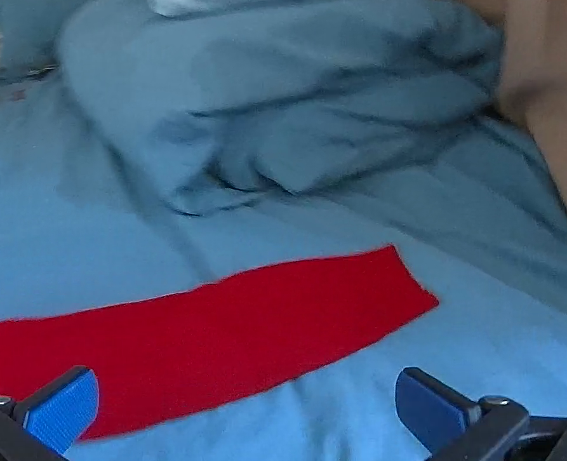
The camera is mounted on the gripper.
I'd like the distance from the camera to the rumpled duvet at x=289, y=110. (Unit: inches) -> approx. 20.8 in
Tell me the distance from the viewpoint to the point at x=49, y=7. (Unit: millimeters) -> approx. 1224 mm
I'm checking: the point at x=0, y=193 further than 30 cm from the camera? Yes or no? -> yes
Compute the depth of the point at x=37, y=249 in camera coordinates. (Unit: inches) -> approx. 22.0 in
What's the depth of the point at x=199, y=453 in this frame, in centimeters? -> approx. 31.4 cm
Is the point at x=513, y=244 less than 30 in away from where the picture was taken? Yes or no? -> yes
